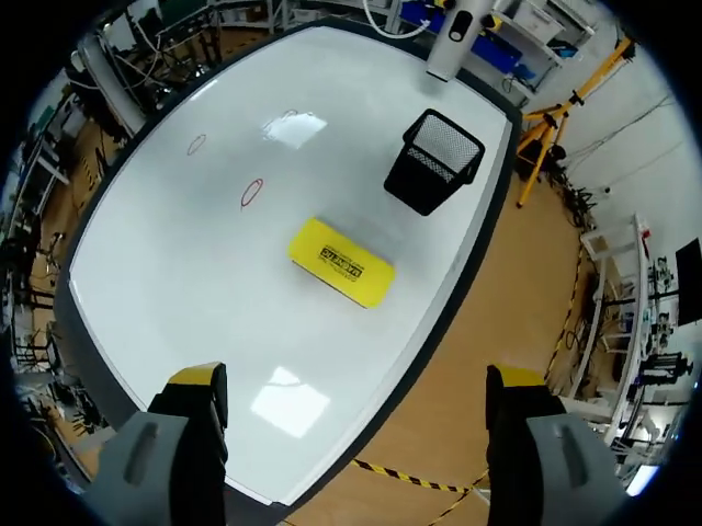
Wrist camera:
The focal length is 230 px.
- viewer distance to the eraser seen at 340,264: 23.2 centimeters.
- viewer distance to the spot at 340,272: 23.1 centimeters.
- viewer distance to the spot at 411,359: 25.0 centimeters.
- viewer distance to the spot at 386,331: 25.3 centimeters.
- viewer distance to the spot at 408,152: 20.1 centimeters.
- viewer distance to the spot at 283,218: 25.9 centimeters.
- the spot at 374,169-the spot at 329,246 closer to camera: The spot at 329,246.
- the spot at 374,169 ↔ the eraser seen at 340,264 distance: 14.6 centimeters.
